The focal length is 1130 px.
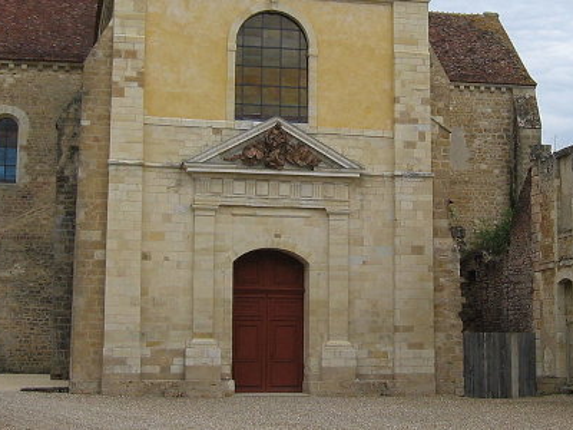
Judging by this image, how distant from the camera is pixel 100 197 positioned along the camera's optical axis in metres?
19.5

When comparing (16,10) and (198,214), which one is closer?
(198,214)

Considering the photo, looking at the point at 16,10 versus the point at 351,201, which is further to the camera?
the point at 16,10

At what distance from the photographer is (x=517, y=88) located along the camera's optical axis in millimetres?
32004

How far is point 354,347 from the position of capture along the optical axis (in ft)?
65.0

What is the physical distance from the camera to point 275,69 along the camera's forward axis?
2056cm

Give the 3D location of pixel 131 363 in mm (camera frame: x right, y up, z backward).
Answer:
(-2569, -2460, -19072)

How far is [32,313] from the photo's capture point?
92.0 ft

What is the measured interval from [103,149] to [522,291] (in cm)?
988

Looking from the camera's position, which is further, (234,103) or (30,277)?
(30,277)

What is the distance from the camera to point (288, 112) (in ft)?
67.4

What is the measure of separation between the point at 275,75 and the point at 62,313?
707cm

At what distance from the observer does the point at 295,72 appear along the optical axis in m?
20.6

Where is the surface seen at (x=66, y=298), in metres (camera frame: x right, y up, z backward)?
(-4.60, -1.76, -24.24)

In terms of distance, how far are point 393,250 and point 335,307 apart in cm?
148

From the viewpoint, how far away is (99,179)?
64.2 feet

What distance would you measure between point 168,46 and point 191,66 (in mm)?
523

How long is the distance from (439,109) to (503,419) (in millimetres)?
7980

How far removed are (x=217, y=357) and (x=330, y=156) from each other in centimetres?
403

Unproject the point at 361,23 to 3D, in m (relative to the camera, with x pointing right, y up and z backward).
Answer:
(1.39, 3.53, -20.88)

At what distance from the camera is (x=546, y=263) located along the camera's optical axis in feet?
72.3
